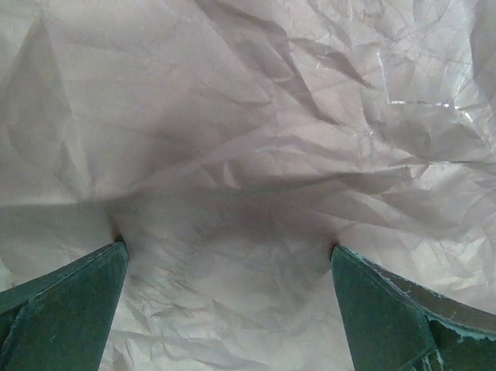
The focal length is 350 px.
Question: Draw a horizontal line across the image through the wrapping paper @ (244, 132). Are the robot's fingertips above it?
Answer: no

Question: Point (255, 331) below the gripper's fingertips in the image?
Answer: yes

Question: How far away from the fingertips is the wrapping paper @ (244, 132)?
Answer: 5.2 centimetres

